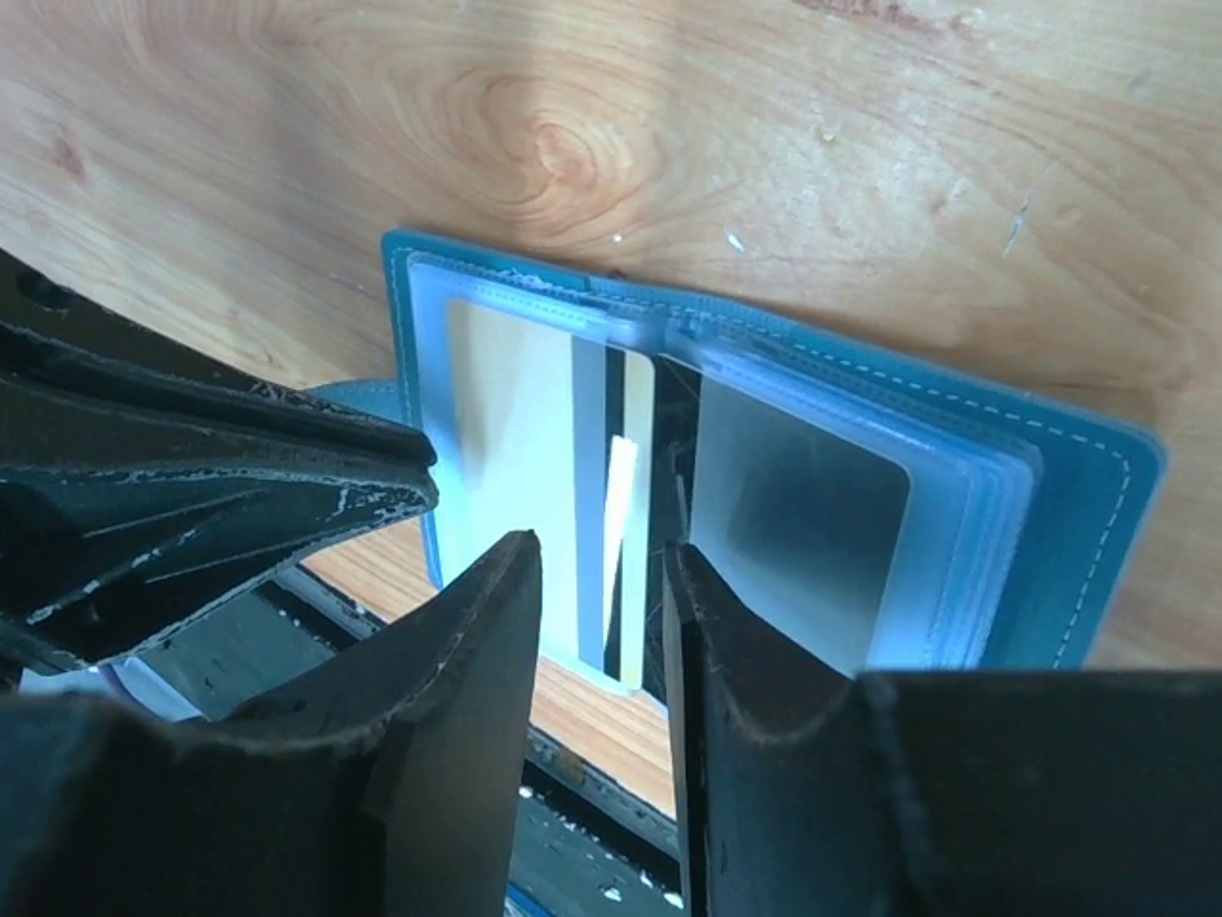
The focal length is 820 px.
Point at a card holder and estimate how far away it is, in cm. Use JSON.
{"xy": [894, 495], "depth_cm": 12.3}
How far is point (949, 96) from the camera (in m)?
0.115
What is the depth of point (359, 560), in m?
0.264
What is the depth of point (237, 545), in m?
0.177
